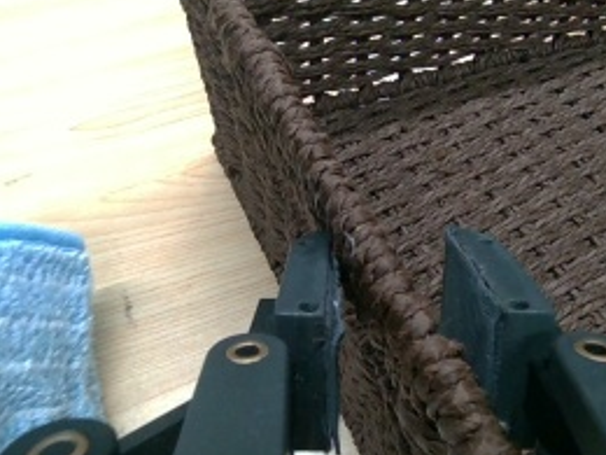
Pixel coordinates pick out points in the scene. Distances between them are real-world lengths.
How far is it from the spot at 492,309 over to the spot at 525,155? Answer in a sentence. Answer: They're about 184 mm apart.
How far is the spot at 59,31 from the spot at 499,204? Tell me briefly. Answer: Estimated: 287 mm.
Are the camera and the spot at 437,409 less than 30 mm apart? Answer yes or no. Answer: no
